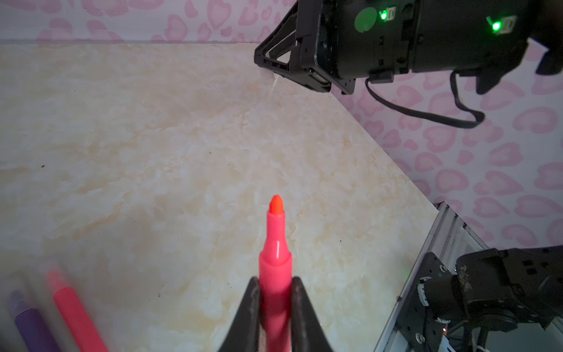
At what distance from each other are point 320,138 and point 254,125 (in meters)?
0.179

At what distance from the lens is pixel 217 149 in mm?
374

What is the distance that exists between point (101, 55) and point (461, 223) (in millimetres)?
945

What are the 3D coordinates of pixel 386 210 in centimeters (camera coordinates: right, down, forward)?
(26.4, 7.7, 46.4)

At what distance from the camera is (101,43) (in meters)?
0.407

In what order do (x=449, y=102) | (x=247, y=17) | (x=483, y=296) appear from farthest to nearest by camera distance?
(x=247, y=17) → (x=449, y=102) → (x=483, y=296)

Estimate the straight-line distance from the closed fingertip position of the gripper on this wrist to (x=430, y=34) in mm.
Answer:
170

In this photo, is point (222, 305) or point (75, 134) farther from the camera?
point (75, 134)

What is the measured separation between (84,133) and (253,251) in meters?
0.309

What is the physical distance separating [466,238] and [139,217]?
750mm

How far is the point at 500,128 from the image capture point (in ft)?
1.488

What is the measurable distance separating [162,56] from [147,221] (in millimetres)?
366

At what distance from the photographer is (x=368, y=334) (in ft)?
1.000

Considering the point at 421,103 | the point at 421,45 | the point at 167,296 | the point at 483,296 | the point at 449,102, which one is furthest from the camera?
the point at 421,103

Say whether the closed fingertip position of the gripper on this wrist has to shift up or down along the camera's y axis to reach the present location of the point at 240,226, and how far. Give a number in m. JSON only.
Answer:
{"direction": "down", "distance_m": 0.027}

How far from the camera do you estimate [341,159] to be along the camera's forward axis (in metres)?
0.499

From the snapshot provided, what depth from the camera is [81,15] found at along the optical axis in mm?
382

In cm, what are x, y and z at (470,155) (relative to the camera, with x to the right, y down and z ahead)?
(50.3, -4.8, 50.6)

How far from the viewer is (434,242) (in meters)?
0.470

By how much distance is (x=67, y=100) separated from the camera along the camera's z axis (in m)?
0.316

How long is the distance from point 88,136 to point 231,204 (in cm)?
23.6

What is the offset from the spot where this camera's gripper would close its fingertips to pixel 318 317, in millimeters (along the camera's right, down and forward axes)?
(65, 146, 196)

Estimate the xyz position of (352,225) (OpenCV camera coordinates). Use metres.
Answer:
(0.159, 0.096, 0.402)

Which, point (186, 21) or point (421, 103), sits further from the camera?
point (421, 103)

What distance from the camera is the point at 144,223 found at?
0.885ft

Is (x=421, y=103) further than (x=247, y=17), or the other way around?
(x=247, y=17)

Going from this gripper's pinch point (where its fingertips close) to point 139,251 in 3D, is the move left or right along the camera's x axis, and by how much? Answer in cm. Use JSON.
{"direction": "left", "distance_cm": 17.3}
